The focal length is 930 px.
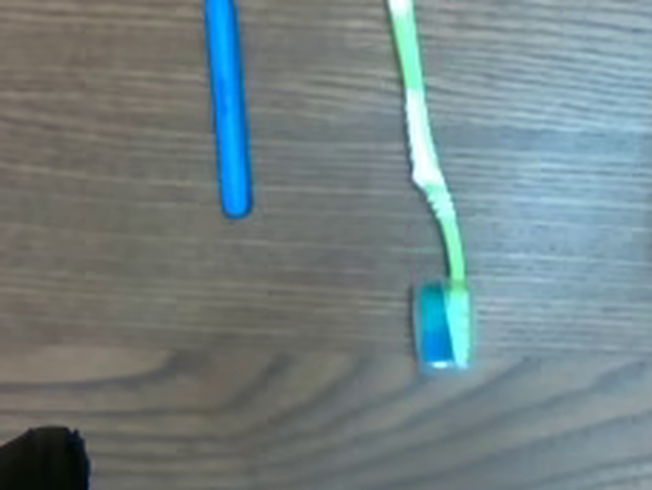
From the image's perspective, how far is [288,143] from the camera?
0.38 m

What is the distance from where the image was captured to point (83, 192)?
15.13 inches

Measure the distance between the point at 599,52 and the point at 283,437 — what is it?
0.643 feet

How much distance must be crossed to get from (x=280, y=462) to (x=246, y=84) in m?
0.15

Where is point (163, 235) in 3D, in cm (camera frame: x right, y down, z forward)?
(-6.0, -0.5, 38.1)

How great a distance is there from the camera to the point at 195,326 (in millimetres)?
378

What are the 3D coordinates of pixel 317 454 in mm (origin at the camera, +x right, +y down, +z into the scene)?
(-1, 79, 372)

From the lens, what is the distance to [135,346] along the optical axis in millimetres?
381

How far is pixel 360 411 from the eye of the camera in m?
0.37

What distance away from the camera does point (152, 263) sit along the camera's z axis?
38.1 centimetres

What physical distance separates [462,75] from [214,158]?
0.336 feet

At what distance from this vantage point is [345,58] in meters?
0.38

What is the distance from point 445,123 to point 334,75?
1.90 inches

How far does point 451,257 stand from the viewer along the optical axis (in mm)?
363

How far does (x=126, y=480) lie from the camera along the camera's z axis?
38.0 centimetres

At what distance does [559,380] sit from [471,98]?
0.12 m

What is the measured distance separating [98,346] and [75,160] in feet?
0.23

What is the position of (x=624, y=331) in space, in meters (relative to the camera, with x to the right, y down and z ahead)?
(0.119, 0.036, 0.360)
